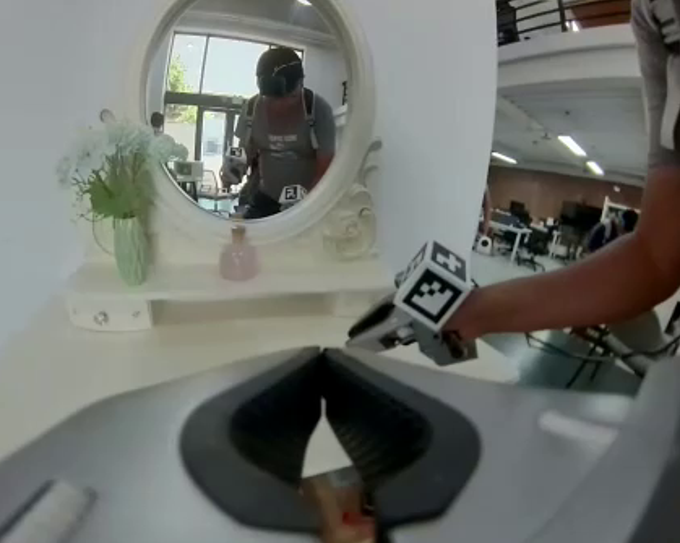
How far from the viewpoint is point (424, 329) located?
31.2cm

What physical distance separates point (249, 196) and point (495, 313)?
0.510 m

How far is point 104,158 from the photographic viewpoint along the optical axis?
22.3 cm

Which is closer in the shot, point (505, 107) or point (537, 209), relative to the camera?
point (505, 107)

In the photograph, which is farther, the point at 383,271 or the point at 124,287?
the point at 383,271

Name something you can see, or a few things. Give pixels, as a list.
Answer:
- drawer [335,525]

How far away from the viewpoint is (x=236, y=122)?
429 mm

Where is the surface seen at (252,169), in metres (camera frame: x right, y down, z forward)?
(-0.196, -0.227, 0.491)

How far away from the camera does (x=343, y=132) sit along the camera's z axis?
0.531 m

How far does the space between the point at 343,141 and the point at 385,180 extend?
0.162 meters

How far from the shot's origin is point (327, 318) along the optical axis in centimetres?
57.3

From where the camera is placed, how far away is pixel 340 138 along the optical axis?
536 mm

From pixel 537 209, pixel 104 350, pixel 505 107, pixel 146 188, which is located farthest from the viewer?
pixel 537 209

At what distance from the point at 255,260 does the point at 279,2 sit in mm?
603

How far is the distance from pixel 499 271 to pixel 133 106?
16.120 feet

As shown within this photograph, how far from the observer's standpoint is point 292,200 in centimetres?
55.5

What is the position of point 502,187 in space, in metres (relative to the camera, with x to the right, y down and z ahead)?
(3.467, -1.638, 4.508)

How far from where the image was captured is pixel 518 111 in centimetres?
269.2
